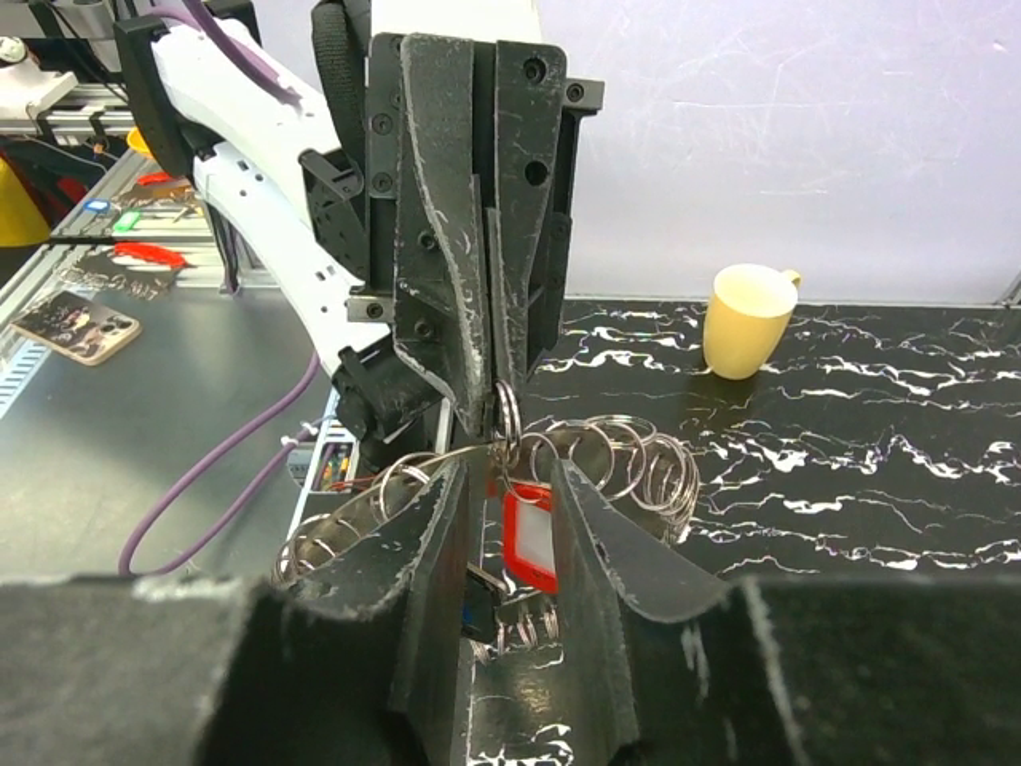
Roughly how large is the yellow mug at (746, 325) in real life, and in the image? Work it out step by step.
Physical size ~ 12.0 cm
Opposite edges: (734, 378), (761, 265)
Size in the image = sqrt((761 - 734)**2 + (378 - 265)**2) = 116 px
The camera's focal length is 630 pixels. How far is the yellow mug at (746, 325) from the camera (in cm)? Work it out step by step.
Distance from the camera = focal length * physical size / size in the image = 630 * 12.0 / 116 = 65.2 cm
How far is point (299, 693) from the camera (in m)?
0.04
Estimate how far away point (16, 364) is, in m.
0.70
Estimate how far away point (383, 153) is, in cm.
20.5
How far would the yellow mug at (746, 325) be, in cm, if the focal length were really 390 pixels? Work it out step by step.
Distance from the camera = focal length * physical size / size in the image = 390 * 12.0 / 116 = 40.3 cm
